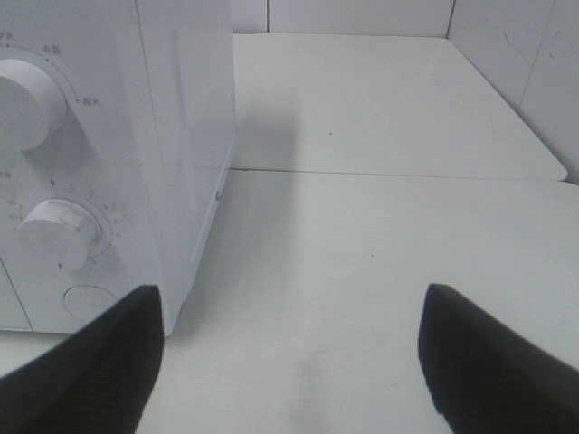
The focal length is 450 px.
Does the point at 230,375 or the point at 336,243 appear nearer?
the point at 230,375

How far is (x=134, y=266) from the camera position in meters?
0.262

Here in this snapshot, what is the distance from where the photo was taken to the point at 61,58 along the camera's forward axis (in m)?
0.195

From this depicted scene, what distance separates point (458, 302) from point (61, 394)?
3.32 inches

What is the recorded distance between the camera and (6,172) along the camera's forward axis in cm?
22.9

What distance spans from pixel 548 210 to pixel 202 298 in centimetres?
36.8

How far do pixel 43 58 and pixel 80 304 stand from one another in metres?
0.153

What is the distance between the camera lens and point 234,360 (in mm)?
306

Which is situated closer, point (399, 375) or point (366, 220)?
point (399, 375)

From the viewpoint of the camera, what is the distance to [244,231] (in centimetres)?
42.6

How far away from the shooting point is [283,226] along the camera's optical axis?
1.424 ft

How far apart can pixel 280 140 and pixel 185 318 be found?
305 mm

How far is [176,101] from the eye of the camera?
27.6cm

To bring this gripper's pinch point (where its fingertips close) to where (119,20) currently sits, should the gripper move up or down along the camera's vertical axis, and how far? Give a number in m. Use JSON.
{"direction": "up", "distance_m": 0.107}

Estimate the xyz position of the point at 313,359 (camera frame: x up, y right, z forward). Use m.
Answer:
(-0.109, 0.016, 0.309)

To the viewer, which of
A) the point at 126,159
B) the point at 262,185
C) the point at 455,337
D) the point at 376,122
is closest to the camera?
the point at 455,337

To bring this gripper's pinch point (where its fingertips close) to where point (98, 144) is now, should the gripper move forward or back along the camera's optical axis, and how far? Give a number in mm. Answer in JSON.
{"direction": "forward", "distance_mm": 97}

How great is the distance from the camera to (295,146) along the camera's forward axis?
22.47 inches

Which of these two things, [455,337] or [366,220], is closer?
[455,337]

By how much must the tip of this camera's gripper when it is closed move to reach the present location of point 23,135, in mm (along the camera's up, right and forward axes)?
(59, -115, 77)

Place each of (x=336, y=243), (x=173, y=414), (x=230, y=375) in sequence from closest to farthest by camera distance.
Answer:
(x=173, y=414) < (x=230, y=375) < (x=336, y=243)

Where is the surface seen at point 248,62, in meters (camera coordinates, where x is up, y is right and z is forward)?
(0.256, -0.077, 0.845)

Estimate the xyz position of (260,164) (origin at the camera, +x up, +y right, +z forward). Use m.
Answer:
(0.042, -0.035, 0.530)

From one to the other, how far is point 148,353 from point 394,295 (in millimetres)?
282

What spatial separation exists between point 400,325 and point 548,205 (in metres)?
0.259

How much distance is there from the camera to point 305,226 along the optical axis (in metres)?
0.435

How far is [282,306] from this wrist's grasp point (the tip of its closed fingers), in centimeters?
23.4
